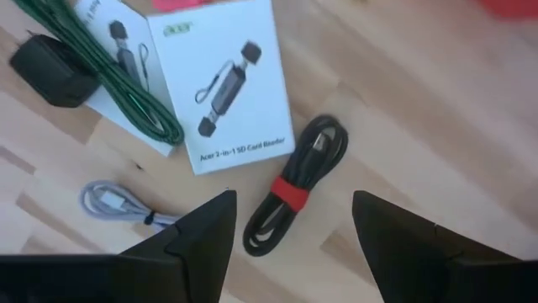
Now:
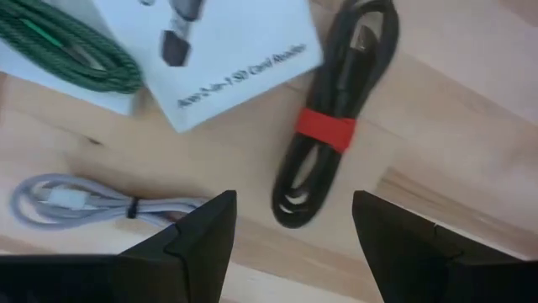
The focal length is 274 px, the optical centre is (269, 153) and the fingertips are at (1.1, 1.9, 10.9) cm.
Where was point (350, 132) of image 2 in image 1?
[305, 199]
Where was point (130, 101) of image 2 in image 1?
[171, 149]
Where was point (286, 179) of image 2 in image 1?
[257, 221]
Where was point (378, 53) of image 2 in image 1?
[329, 153]
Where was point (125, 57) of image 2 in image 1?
[177, 125]
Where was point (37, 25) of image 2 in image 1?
[135, 99]
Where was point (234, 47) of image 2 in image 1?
[241, 132]
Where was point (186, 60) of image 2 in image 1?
[212, 134]
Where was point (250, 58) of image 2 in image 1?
[249, 140]
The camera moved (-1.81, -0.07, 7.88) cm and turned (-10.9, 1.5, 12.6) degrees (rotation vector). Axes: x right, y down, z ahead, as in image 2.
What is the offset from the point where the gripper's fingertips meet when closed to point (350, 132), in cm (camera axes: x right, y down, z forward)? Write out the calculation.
Same point in image 1: (305, 199)
Lens distortion: small
Without the rotation = (305, 199) rotated by (10.9, -1.5, -12.6) degrees = (301, 139)
Parallax in x = 301 - 350 = -49 px
Pixels from centre = 301 - 269 = 32 px
Depth = (focal length × move right - pixels from centre × move ahead) / parallax = (274 × (-1.81) - 32 × 7.88) / (-49) = (-495.94 - 252.16) / (-49) = -748.1 / (-49) = 15.3 cm
Right of the camera = (x - centre x) × depth / focal length = (350 - 269) × 15.3 / 274 = 4.5 cm
Down from the camera = (y - centre y) × depth / focal length = (132 - 153) × 15.3 / 274 = -1.2 cm
Offset = (right, down, depth) - fingertips = (4.5, -1.2, 15.3) - (1.1, 1.9, 10.9) = (3.4, -3.1, 4.4) cm
Between the fingers? no
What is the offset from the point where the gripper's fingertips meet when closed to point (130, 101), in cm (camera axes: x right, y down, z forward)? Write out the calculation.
Same point in image 1: (171, 149)
Lens distortion: small
Without the rotation = (171, 149) rotated by (10.9, -1.5, -12.6) degrees = (157, 119)
Parallax in x = 157 - 130 = 27 px
Pixels from centre = 157 - 269 = -112 px
Depth = (focal length × move right - pixels from centre × move ahead) / parallax = (274 × (-1.81) - (-112) × 7.88) / 27 = (-495.94 - (-882.56)) / 27 = 386.62 / 27 = 14.3 cm
Right of the camera = (x - centre x) × depth / focal length = (130 - 269) × 14.3 / 274 = -7.3 cm
Down from the camera = (y - centre y) × depth / focal length = (101 - 153) × 14.3 / 274 = -2.7 cm
Offset = (right, down, depth) - fingertips = (-7.3, -2.7, 14.3) - (1.1, 1.9, 10.9) = (-8.4, -4.6, 3.4) cm
Between the fingers? no
